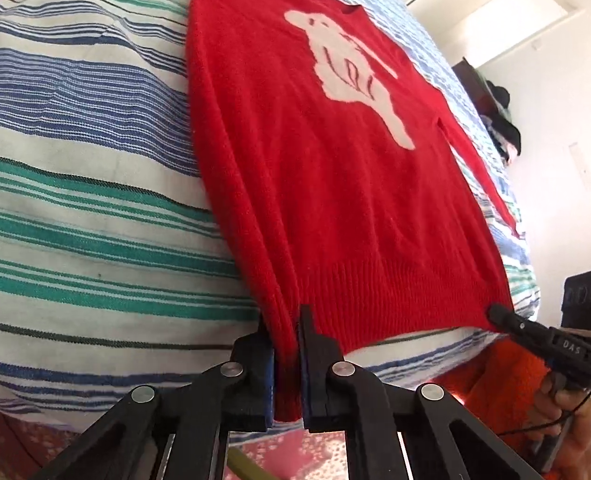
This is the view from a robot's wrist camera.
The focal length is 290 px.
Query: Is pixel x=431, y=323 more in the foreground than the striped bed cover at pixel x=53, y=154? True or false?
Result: false
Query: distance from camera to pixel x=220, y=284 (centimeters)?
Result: 11.3
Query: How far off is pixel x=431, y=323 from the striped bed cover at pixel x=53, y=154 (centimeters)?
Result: 23.5
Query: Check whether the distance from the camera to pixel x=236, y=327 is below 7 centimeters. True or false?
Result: false
